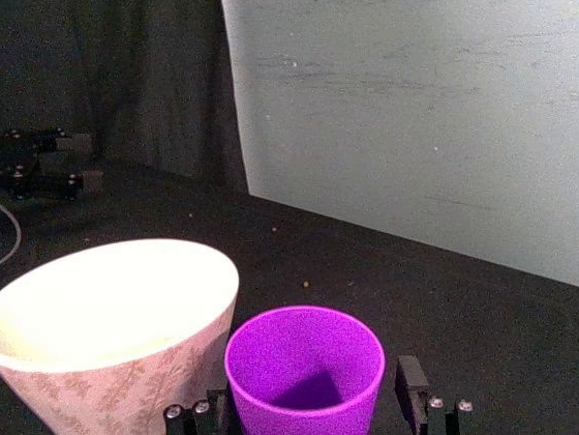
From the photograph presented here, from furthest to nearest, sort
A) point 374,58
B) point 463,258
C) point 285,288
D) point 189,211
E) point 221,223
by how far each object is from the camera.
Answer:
point 374,58 > point 189,211 > point 221,223 > point 463,258 > point 285,288

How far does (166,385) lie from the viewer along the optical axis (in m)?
0.190

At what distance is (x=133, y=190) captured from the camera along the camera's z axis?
659mm

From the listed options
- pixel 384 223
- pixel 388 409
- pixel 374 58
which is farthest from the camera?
pixel 384 223

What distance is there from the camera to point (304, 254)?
433 mm

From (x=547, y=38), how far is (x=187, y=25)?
689mm

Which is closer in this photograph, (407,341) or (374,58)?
(407,341)

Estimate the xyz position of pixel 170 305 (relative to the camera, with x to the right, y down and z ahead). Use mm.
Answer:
(-85, 62, 288)

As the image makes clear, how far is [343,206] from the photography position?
89.3 cm

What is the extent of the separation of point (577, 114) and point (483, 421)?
1.678 feet

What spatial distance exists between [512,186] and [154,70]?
757 mm

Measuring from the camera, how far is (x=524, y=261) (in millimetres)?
674

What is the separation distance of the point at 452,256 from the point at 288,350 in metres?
0.273

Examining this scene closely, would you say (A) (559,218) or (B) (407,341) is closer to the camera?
(B) (407,341)

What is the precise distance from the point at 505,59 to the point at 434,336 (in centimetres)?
49.1

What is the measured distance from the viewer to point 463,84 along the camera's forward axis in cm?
65.7

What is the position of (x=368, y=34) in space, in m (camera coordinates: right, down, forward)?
(0.143, -0.331, 0.739)

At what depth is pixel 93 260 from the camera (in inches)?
10.73

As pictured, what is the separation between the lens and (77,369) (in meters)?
0.166

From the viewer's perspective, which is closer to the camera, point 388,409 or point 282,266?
point 388,409

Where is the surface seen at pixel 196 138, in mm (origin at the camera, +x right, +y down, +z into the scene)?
(-220, -188, 966)

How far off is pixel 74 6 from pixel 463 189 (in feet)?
2.631

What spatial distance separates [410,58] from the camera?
2.296ft
